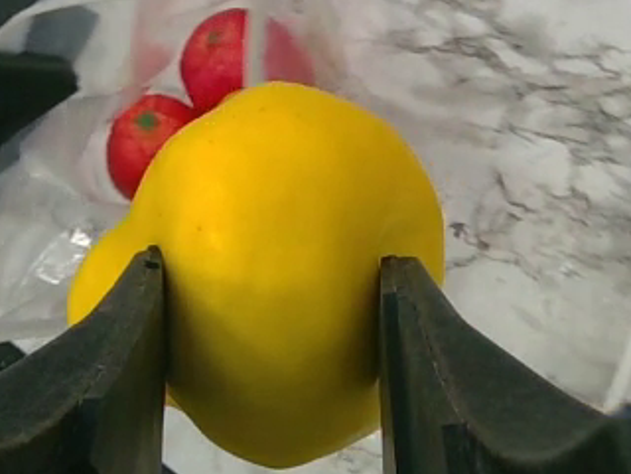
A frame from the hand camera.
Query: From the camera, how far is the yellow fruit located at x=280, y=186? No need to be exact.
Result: The range from the camera to the yellow fruit located at x=280, y=186 is 13 centimetres.
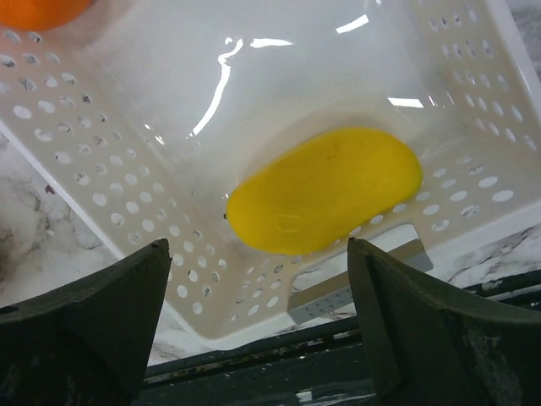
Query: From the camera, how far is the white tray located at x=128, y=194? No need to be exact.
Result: The range from the camera to the white tray located at x=128, y=194 is 21 centimetres.
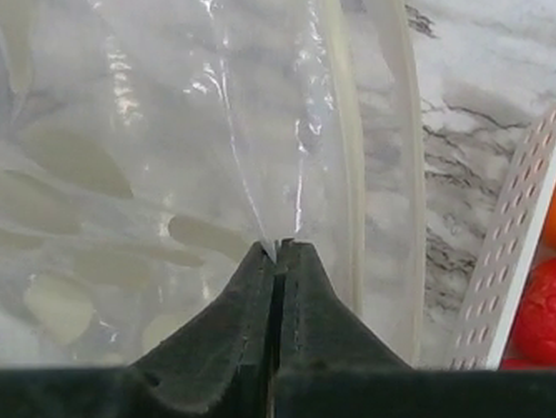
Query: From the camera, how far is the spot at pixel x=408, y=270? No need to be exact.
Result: The range from the camera to the spot at pixel x=408, y=270 is 35 centimetres.
